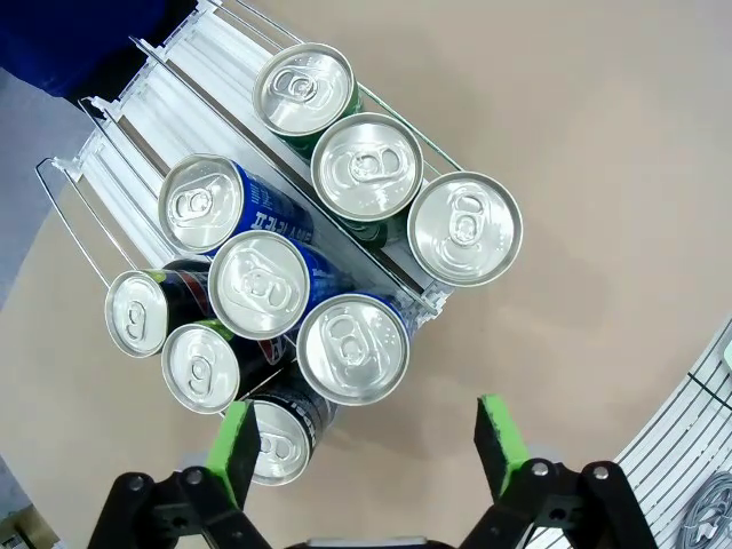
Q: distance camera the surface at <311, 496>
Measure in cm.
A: Roughly 33.6 cm.
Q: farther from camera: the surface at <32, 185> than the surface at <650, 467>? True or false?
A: True.
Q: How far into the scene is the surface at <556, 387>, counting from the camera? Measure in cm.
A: I'd estimate 31.1 cm.
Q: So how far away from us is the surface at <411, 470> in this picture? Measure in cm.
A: It's roughly 32.6 cm from the lens.
